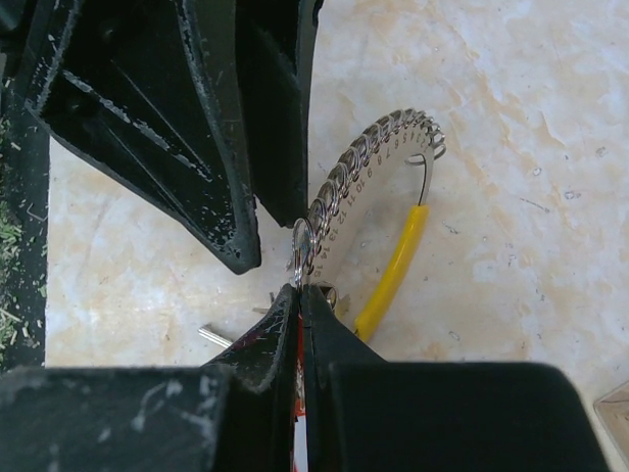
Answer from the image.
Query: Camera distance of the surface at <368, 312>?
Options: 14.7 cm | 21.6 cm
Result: 21.6 cm
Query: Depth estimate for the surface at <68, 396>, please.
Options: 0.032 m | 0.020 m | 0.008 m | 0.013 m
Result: 0.032 m
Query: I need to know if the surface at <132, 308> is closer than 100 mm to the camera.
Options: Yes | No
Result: No
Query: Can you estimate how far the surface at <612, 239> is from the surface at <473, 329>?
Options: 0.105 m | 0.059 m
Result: 0.105 m
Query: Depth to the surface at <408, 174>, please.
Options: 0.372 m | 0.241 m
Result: 0.241 m
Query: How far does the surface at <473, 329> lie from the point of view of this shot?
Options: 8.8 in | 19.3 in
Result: 8.8 in
